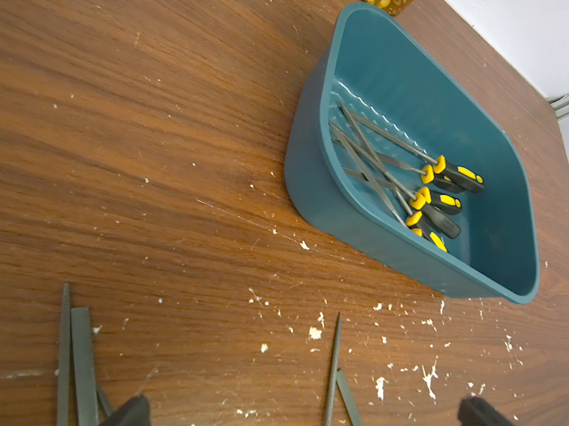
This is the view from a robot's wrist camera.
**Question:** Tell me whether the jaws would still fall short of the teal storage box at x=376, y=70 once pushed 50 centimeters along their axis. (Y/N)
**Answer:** N

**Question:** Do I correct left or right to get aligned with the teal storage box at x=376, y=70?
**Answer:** right

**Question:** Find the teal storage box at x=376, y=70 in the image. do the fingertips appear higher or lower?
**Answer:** lower

